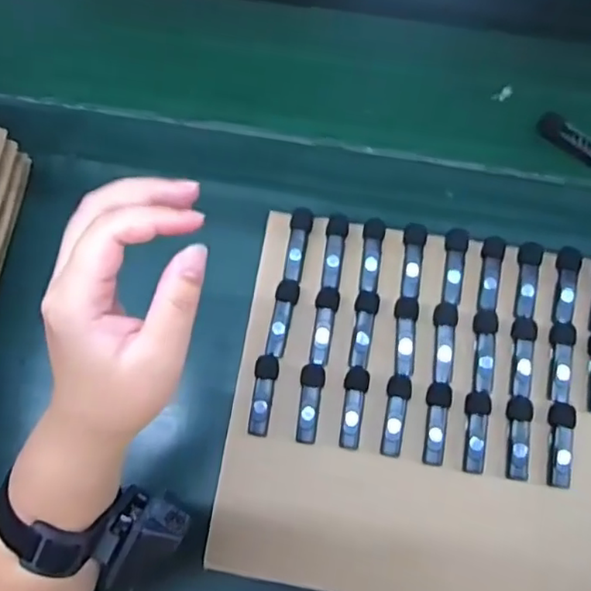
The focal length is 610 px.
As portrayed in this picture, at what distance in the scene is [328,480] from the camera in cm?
48.0

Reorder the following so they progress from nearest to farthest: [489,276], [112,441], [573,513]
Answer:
[112,441]
[573,513]
[489,276]

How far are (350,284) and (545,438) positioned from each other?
7.68 inches

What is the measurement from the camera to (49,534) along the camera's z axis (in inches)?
12.63

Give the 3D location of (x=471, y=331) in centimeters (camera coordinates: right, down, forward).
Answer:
(14.4, 3.0, 50.4)

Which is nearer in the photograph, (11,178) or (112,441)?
(112,441)

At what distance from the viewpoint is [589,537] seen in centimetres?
46.0

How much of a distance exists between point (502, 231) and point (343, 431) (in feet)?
0.716

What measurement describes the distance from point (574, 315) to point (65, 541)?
0.417m

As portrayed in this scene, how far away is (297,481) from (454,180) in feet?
0.975

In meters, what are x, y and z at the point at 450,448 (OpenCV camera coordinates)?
(0.121, 0.120, 0.479)

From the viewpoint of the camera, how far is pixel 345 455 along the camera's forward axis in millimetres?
481

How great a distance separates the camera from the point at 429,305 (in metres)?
0.512

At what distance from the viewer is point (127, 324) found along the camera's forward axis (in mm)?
279

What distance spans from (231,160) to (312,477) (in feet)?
0.988

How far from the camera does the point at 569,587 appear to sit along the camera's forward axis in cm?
45.4

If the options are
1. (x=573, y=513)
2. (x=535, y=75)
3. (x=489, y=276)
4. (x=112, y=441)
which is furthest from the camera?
(x=535, y=75)

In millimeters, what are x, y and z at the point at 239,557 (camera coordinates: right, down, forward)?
(-43, 203, 466)

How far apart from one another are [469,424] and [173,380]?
285 millimetres

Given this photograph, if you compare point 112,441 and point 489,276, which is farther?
point 489,276

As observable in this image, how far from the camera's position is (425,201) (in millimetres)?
549

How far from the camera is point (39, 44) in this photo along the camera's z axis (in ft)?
2.117

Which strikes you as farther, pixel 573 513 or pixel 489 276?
pixel 489 276
